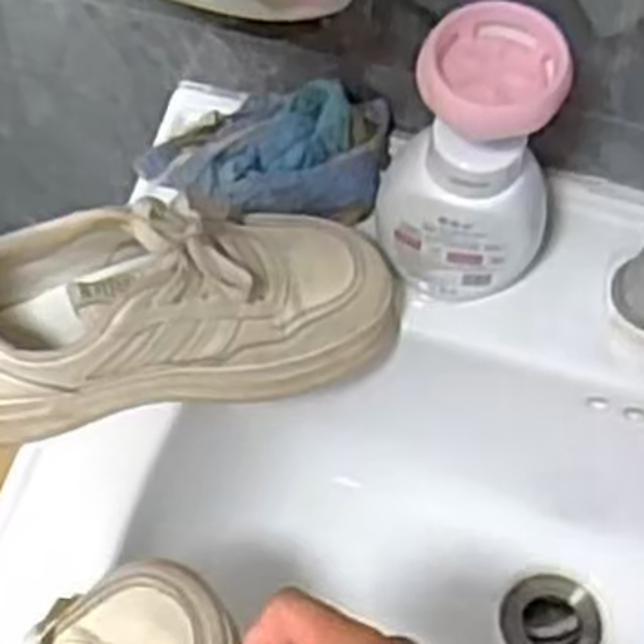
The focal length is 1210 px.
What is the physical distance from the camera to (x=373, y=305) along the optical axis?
617 millimetres

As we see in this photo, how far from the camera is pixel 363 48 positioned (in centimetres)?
65.2

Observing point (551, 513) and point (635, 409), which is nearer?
point (635, 409)

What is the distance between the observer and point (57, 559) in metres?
0.593

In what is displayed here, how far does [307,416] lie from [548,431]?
0.466 feet

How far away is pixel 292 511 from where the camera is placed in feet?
2.414

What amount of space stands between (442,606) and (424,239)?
23.9 cm

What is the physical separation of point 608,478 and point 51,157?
0.411m

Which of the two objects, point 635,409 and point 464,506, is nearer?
point 635,409

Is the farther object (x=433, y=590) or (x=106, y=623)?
(x=433, y=590)

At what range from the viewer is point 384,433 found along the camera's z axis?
749 millimetres

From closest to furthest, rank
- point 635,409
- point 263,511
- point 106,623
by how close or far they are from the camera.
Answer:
1. point 106,623
2. point 635,409
3. point 263,511

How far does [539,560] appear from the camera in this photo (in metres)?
0.732

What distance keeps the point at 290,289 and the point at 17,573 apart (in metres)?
0.195

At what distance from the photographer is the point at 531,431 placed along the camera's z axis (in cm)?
73.6

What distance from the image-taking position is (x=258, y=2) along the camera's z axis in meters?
0.543

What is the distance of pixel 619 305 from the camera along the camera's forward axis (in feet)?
2.187

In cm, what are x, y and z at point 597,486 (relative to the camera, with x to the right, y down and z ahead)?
(15.8, 9.5, 72.2)

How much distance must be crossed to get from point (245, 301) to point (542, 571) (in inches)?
10.75

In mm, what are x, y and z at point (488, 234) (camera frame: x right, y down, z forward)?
(81, -43, 616)

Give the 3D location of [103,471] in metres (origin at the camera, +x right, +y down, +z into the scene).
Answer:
(-0.112, 0.077, 0.611)

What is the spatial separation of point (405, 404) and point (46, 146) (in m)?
0.295

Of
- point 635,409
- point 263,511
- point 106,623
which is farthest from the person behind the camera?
point 263,511
